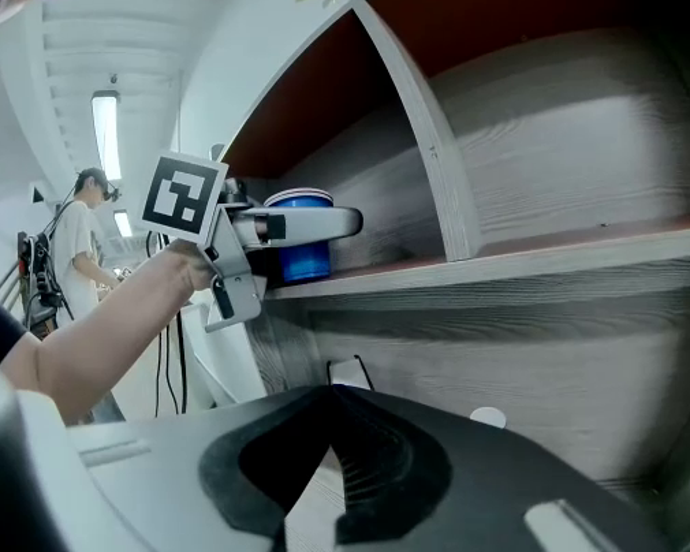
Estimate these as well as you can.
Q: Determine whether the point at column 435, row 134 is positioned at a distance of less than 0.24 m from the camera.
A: Yes.
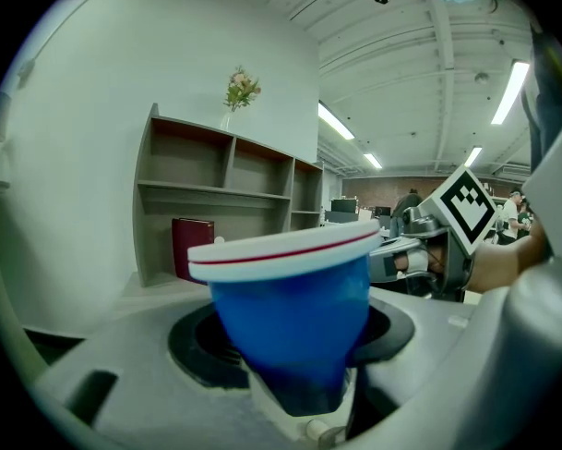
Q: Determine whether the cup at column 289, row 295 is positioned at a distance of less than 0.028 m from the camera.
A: No.
